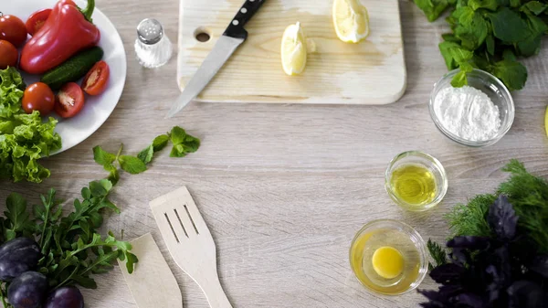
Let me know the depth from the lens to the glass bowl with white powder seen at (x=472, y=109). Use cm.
130.6 cm
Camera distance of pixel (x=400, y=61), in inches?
52.9 in
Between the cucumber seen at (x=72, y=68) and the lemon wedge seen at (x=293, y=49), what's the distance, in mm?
291 mm
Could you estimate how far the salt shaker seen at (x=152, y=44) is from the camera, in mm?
1293 mm
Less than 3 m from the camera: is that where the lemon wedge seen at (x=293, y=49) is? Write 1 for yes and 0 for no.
1
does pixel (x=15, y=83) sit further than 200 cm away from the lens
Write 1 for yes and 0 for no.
0
